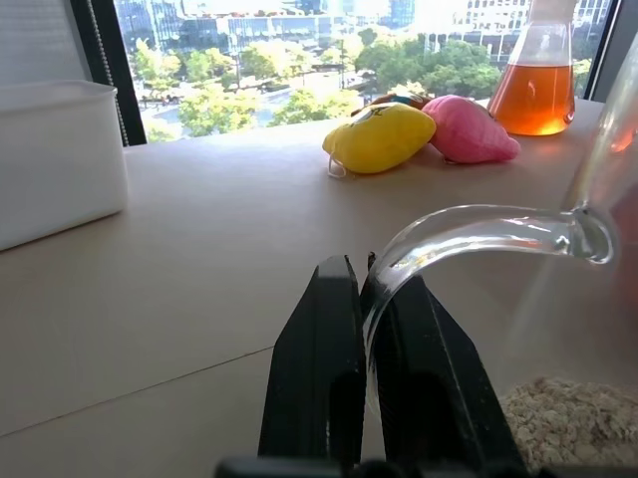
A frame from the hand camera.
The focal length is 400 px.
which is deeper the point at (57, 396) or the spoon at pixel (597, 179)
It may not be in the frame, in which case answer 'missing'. missing
is the point at (225, 253) closer than 40 centimeters to the camera
True or false? true
Point to the pink toy, then give the depth in centimeters. It may not be in the frame, in which case answer 'missing'. (468, 129), 34.9 centimeters
What's the depth to the oatmeal at pixel (569, 424)? It may not be in the frame, in which case answer 'missing'. 11.9 centimeters
